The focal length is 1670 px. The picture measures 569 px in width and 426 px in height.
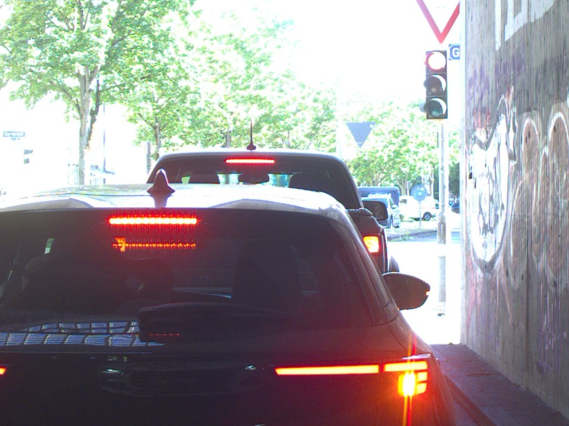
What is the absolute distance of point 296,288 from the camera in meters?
4.57

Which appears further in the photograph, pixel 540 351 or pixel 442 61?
pixel 442 61

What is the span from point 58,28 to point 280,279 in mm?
56256

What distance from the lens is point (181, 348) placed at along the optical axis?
14.4ft

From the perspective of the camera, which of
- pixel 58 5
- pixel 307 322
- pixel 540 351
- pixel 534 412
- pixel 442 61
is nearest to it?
pixel 307 322

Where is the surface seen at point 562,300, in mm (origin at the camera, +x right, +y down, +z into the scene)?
(1841, 576, 11024)

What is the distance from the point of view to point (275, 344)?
4.45 m

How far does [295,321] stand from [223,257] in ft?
1.03

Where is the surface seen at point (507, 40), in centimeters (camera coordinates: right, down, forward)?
(183, -141, 1369)

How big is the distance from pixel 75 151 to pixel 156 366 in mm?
72731

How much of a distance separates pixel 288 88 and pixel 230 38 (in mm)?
10999

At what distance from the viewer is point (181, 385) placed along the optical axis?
4244 mm

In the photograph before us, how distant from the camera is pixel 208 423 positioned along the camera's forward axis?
4278 mm

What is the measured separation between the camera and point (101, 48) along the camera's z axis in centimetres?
5412

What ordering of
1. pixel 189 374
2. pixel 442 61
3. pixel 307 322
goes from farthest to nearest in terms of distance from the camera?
pixel 442 61, pixel 307 322, pixel 189 374

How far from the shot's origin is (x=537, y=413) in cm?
1070

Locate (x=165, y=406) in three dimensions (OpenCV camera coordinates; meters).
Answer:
(-0.30, 0.49, 4.24)

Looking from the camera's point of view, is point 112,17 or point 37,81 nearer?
point 112,17

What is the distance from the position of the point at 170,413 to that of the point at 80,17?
5703cm

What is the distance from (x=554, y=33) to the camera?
11266 mm

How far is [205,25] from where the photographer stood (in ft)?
221

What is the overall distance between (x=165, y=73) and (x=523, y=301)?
4916 cm

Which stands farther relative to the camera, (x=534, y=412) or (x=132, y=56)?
(x=132, y=56)
